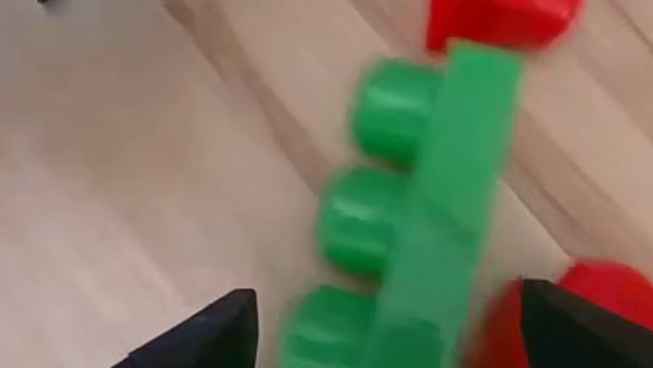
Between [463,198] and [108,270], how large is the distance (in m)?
0.092

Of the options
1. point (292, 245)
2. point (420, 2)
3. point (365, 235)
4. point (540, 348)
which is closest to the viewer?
point (540, 348)

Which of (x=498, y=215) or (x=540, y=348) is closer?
(x=540, y=348)

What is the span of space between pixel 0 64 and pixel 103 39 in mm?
30

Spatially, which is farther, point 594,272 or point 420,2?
point 420,2

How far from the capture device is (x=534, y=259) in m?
0.148

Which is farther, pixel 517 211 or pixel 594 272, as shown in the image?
pixel 517 211

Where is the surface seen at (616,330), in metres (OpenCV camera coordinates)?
(0.043, 0.022, 0.079)

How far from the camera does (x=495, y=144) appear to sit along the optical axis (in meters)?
0.121

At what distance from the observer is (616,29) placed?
0.567 ft

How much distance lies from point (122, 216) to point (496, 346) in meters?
0.104

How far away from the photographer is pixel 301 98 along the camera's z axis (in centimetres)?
16.0

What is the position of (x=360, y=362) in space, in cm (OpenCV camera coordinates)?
(0.7, 3.6, 10.8)

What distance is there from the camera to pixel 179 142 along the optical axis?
155 millimetres

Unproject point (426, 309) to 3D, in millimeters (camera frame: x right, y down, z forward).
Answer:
(20, 26, 109)

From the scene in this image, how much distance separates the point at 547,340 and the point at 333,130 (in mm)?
87

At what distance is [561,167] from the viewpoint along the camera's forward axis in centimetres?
15.7

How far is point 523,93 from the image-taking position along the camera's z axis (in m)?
0.164

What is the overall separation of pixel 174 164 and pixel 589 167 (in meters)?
0.118

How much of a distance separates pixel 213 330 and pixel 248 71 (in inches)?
3.82

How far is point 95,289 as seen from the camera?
14.1 centimetres

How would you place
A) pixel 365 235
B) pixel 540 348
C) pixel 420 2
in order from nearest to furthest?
pixel 540 348 → pixel 365 235 → pixel 420 2

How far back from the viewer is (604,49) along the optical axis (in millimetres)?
170
